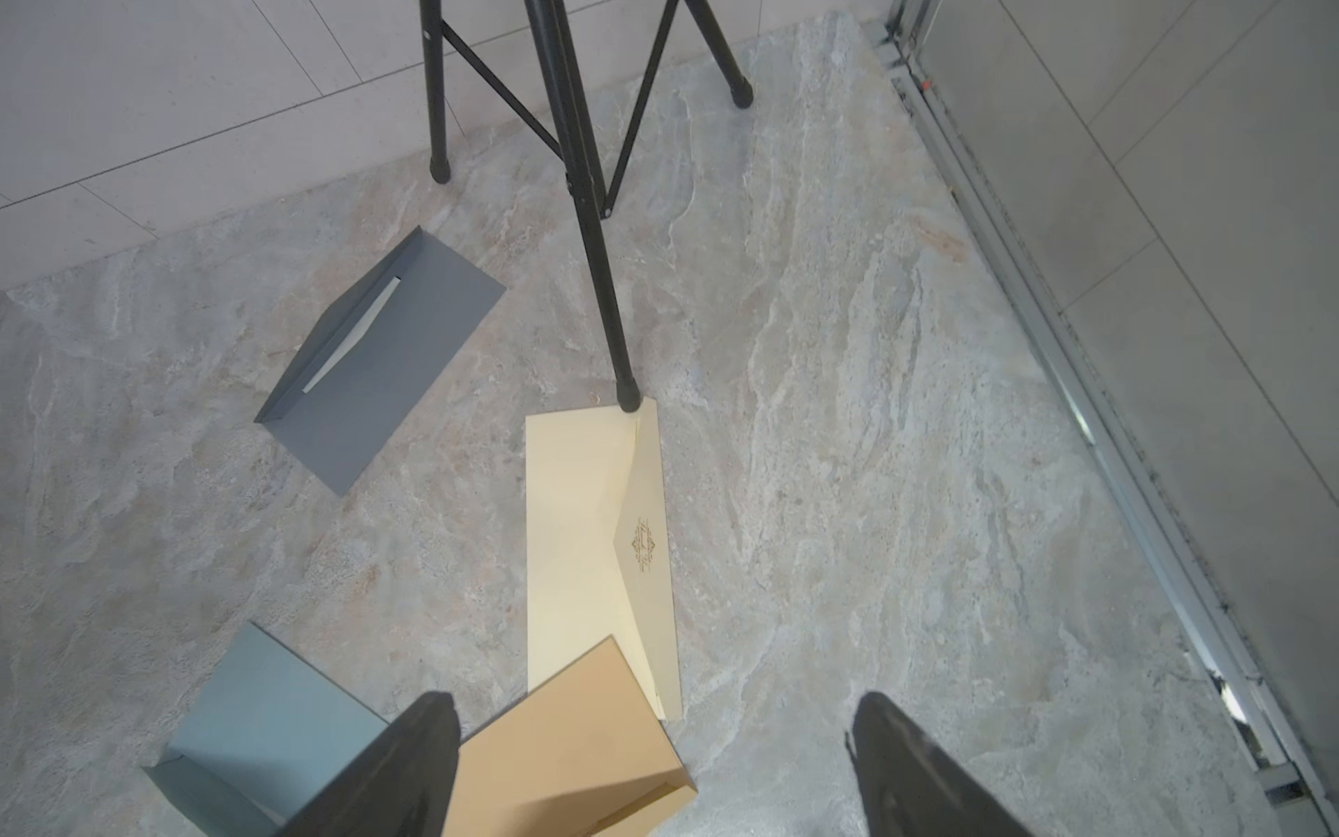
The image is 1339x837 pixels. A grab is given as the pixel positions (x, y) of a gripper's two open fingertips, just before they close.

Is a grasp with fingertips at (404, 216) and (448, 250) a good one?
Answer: No

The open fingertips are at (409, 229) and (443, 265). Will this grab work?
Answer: No

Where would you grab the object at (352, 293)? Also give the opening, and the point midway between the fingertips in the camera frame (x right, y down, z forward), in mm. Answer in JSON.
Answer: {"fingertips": [[315, 317], [363, 352]], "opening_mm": 66, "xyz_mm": [-284, -94, 430]}

